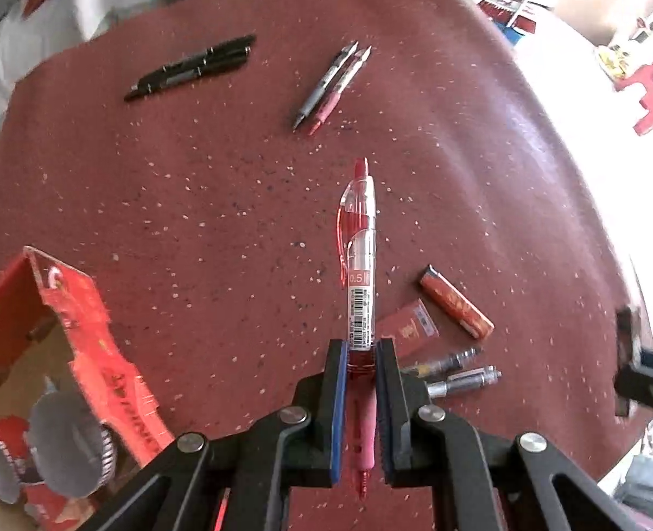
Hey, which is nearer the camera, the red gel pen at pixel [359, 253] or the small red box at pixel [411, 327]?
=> The red gel pen.
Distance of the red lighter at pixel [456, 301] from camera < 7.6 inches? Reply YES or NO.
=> NO.
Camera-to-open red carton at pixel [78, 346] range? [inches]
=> 6.3 inches.
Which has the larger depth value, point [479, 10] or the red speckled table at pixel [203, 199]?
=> Point [479, 10].
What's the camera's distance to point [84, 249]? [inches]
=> 9.6 inches.
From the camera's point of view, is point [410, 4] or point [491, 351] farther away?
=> Point [410, 4].
